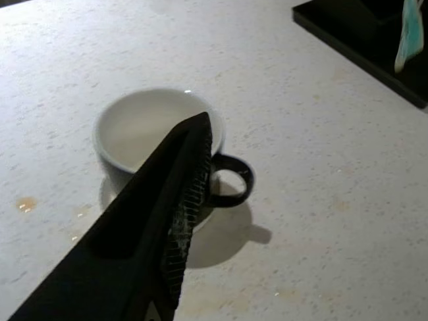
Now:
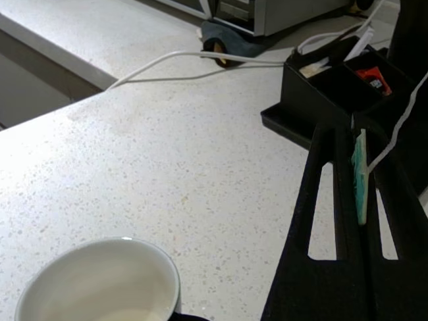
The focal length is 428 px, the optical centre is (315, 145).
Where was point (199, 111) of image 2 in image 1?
[233, 0]
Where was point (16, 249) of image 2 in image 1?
[71, 98]
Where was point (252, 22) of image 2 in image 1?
out of view
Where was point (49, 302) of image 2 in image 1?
[118, 128]
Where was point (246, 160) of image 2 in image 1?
[275, 50]
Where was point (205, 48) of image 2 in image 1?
out of view
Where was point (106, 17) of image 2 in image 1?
out of view
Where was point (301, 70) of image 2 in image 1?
out of view
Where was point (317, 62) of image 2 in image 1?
out of view
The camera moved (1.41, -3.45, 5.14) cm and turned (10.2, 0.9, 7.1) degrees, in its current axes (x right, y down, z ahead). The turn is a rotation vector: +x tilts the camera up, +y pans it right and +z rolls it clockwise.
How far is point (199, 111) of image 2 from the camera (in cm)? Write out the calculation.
Same point in image 1: (233, 0)
Lens distortion: small
With the camera's turn undone = (233, 0) rotated by (-10.2, -0.9, -7.1) degrees = (217, 91)
Disparity in y = 91 - 111 = -20 px
Pixels from centre = 91 - 145 = -54 px
Depth = (focal length * move down - pixels from centre * move ahead) / disparity = (428 * (-3.45) - (-54) * 5.14) / (-20) = (-1476.6 - (-277.56)) / (-20) = -1199.04 / (-20) = 60.0 cm
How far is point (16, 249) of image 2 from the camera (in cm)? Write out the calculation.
Same point in image 1: (71, 98)
Lens distortion: too large to triangulate
Depth ~ 38.8 cm
